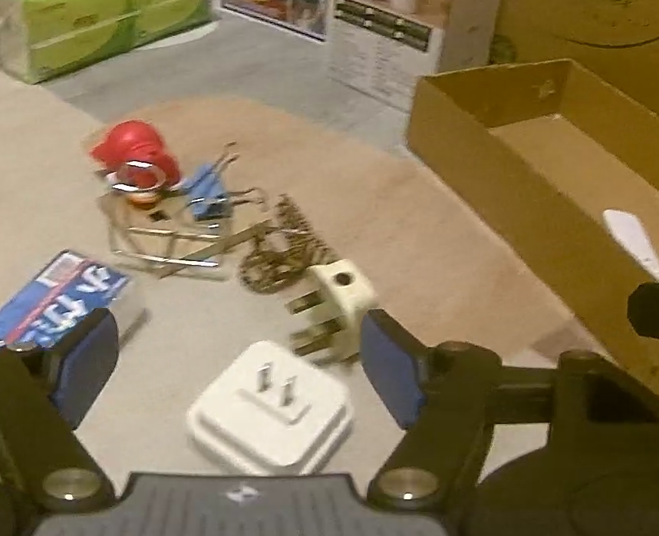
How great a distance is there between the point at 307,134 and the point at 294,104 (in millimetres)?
52

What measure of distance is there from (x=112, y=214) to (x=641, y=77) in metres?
0.509

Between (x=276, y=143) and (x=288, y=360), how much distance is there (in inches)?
9.52

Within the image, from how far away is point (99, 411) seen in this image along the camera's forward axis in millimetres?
265

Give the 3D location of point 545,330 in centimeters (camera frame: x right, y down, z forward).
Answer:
(13.9, 4.3, 34.7)

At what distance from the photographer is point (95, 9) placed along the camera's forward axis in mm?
497

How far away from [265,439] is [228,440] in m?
0.018

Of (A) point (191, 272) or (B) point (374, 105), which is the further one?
(B) point (374, 105)

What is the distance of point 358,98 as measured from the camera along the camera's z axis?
1.771 feet

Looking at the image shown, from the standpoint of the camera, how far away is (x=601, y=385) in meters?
0.089

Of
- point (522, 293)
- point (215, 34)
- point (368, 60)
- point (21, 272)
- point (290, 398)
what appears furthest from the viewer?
point (215, 34)

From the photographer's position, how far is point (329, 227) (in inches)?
15.48

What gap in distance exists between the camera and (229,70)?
0.556 meters

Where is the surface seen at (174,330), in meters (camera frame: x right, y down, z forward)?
(-0.085, 0.036, 0.310)

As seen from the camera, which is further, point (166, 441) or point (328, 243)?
point (328, 243)

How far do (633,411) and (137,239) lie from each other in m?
0.318

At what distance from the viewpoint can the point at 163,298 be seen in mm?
326

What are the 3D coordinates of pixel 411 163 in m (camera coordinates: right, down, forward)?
(0.069, -0.084, 0.466)

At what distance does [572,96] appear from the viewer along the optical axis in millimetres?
541

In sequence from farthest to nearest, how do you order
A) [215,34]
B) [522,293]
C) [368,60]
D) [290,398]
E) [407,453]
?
[215,34]
[368,60]
[522,293]
[290,398]
[407,453]

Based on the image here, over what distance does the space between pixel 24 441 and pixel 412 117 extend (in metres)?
0.437

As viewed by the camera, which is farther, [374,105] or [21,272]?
[374,105]

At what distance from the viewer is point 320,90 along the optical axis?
1.779 ft
